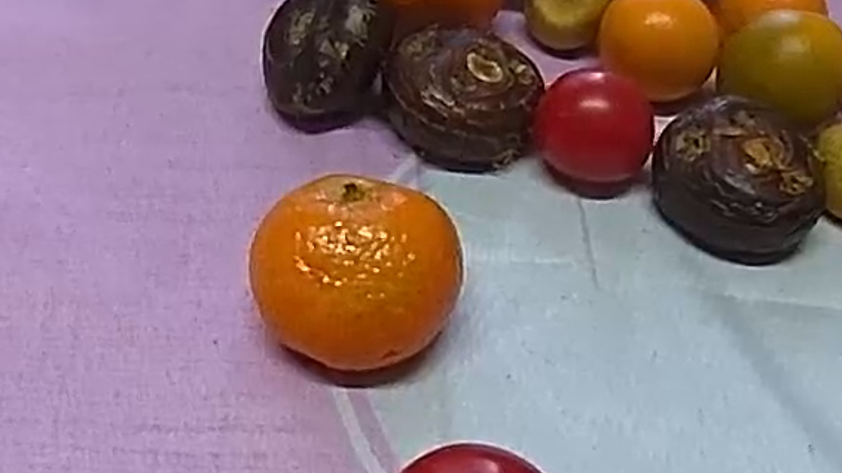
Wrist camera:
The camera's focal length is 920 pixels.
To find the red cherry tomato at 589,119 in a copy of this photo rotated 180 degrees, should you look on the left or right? left
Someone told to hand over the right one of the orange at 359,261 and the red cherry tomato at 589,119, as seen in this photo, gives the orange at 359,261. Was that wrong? yes
